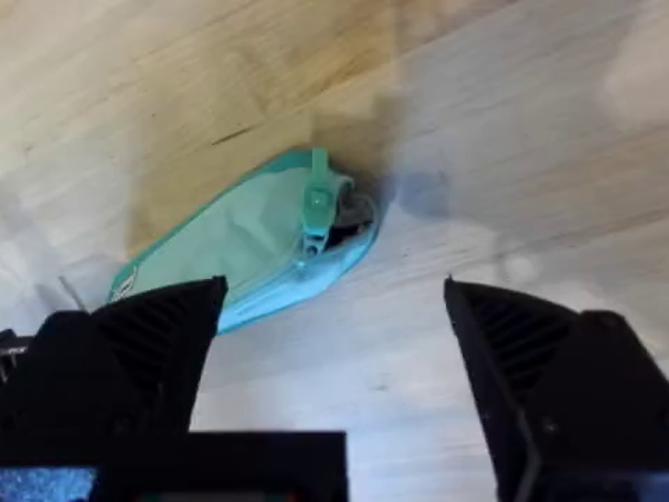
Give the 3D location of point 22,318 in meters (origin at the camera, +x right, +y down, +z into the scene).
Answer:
(-0.289, 0.063, 0.471)

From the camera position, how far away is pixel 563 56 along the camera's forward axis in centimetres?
25.9

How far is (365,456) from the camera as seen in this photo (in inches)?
16.42

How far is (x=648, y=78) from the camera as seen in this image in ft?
0.830

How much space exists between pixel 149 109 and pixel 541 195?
25.5 centimetres

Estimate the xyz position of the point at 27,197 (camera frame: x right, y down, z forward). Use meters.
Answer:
(-0.247, -0.043, 0.406)

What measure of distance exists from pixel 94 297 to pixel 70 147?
0.131 m

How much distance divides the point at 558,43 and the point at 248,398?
1.114 feet

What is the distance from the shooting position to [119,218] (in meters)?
0.388

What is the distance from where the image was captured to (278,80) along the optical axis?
0.307m

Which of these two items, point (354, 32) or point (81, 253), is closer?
point (354, 32)

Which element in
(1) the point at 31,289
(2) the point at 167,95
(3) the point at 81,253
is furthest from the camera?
(1) the point at 31,289

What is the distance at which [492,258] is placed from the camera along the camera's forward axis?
0.316 metres

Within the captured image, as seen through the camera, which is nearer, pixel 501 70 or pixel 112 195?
pixel 501 70

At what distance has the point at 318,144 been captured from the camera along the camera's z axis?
0.317 m

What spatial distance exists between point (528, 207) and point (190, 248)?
0.201 metres

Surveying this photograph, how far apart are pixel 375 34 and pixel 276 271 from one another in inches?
5.60

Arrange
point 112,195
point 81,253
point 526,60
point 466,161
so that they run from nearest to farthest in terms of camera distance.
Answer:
point 526,60 → point 466,161 → point 112,195 → point 81,253

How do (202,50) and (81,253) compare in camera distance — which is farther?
(81,253)

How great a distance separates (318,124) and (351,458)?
0.896 feet

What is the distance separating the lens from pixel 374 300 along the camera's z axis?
353 mm

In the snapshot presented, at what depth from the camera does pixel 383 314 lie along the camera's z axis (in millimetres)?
355

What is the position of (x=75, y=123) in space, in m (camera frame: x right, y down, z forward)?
(-0.185, -0.092, 0.363)
